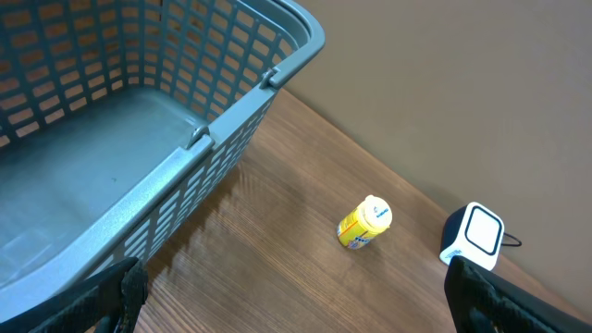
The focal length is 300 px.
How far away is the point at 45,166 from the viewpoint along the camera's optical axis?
1.281 feet

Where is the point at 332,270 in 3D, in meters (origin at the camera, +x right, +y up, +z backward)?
(0.059, -0.170, -0.492)

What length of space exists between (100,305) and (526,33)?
0.63 m

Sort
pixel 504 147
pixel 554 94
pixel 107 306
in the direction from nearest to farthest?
pixel 107 306
pixel 554 94
pixel 504 147

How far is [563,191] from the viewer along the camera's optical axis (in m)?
0.57

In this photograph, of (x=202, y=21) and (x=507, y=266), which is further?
(x=507, y=266)

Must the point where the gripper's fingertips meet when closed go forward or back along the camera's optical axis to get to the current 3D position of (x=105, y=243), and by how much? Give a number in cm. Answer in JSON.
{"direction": "forward", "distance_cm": 4.3}

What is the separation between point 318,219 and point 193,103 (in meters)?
0.30

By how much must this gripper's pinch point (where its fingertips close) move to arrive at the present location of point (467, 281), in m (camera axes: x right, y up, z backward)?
(0.049, 0.002, 0.013)

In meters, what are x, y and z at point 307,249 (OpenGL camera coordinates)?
(0.018, -0.137, -0.498)

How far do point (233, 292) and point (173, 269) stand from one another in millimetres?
87

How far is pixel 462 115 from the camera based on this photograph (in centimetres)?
58.8

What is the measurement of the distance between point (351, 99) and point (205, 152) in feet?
1.79

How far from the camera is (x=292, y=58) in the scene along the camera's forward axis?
0.969 ft

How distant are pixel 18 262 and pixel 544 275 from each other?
946 millimetres

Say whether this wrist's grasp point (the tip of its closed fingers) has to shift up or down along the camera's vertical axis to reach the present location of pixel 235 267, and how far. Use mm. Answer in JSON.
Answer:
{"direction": "down", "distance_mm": 112}

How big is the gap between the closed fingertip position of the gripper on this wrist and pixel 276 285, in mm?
375

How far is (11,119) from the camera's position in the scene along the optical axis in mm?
363

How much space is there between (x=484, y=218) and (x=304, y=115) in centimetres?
43.7

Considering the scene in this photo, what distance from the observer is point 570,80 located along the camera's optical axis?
0.48 m

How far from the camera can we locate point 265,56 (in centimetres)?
41.5

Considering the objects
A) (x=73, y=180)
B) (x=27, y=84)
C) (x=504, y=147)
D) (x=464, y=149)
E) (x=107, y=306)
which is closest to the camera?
(x=107, y=306)

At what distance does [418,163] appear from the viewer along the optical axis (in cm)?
68.7

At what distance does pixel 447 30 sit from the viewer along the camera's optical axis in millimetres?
524

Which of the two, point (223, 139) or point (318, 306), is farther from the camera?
point (318, 306)

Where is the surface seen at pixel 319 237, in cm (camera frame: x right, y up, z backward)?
(4.0, -12.2, -52.1)

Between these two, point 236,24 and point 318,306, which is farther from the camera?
point 318,306
